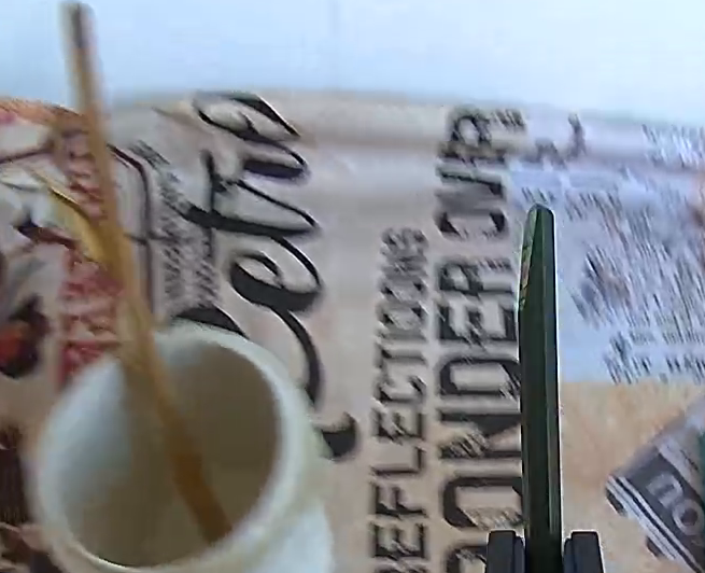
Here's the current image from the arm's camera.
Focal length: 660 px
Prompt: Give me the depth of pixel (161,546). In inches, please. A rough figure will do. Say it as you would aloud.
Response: Nine inches

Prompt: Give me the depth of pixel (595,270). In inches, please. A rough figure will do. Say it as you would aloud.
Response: Fourteen inches

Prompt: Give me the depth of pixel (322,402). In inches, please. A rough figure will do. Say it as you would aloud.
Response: Twelve inches

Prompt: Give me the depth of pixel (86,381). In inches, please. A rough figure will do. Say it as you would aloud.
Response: Eight inches

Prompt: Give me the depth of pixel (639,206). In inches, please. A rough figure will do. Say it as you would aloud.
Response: Sixteen inches

